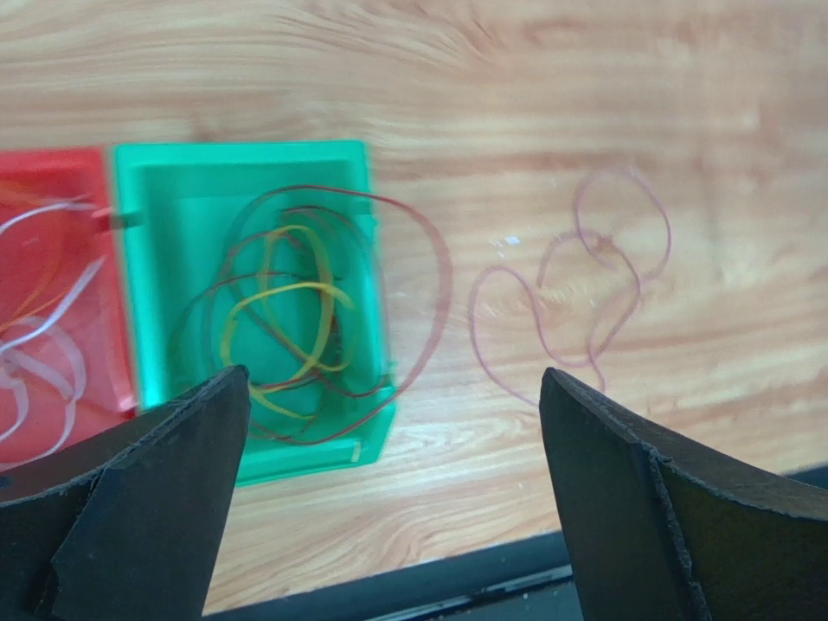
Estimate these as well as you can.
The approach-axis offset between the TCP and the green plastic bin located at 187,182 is 6.3 in.
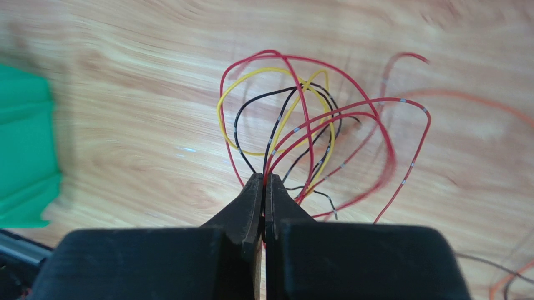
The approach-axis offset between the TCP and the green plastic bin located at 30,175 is 2.9 in.
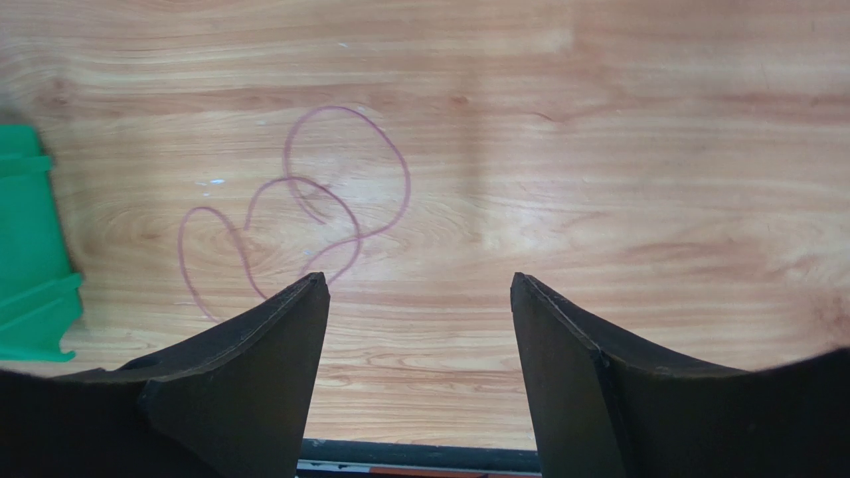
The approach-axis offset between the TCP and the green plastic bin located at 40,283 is 3.2 in.
